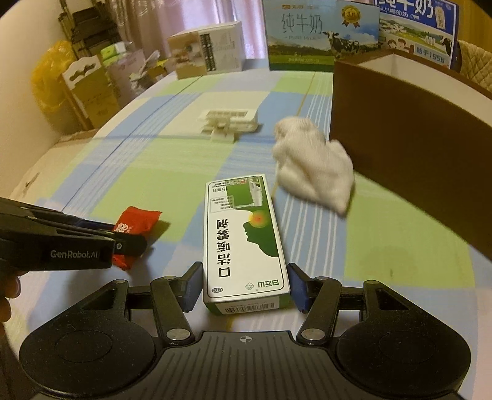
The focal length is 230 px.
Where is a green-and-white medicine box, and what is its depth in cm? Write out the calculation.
Position in the image: (246, 234)
Edges: (203, 250), (280, 239)
Size in pixels = √((280 - 203)² + (250 - 239)²) = 78 px
True size ≈ 4.9 cm
Depth = focal length × true size / size in pixels = 230 × 4.9 / 78 = 14.4 cm
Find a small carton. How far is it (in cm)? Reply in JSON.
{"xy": [206, 52], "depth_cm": 47.0}
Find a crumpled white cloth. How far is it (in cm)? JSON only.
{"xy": [314, 166], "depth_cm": 18.8}
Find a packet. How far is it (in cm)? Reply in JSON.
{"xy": [135, 222], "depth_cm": 19.3}
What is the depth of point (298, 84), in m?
0.417
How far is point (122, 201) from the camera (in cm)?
25.1
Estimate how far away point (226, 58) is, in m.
0.481
